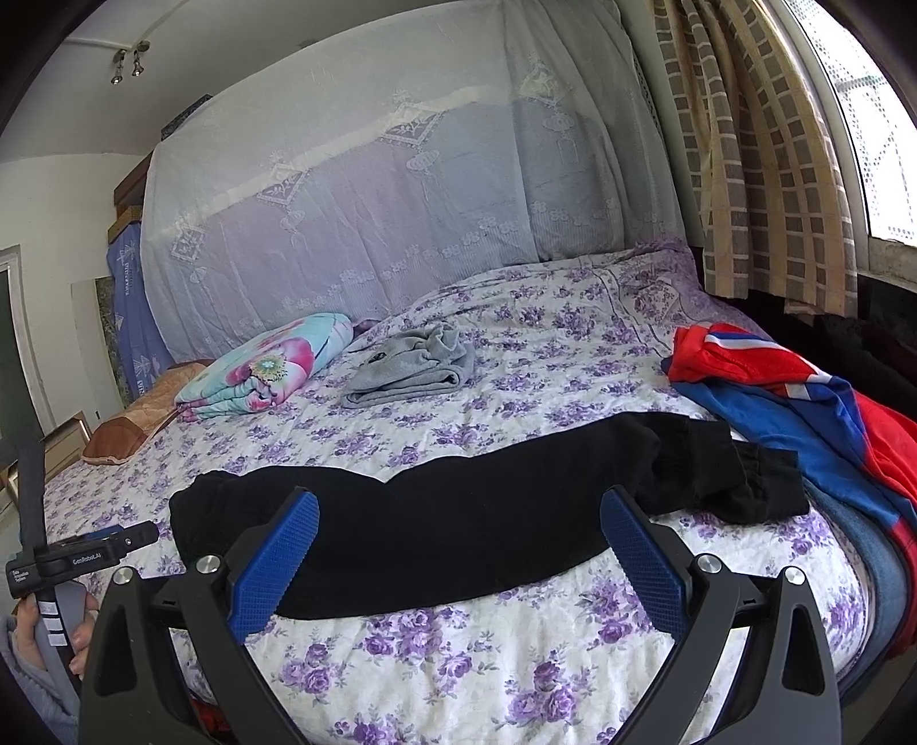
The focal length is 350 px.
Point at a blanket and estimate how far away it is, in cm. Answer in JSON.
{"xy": [253, 379], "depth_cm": 69.1}
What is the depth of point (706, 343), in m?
0.41
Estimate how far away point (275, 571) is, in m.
0.08
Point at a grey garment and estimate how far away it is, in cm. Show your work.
Position in the image: (428, 360)
Edge pixels: (353, 373), (474, 353)
Size in the image = √((474 - 353)² + (373 - 353)²) = 123 px
Actual size ≈ 24.6 cm
Distance from the camera = focal length · actual size / size in the image = 350 · 24.6 / 123 = 70.0 cm
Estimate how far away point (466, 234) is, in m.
0.87
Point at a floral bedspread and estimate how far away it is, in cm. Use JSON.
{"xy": [555, 661], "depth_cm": 16.6}
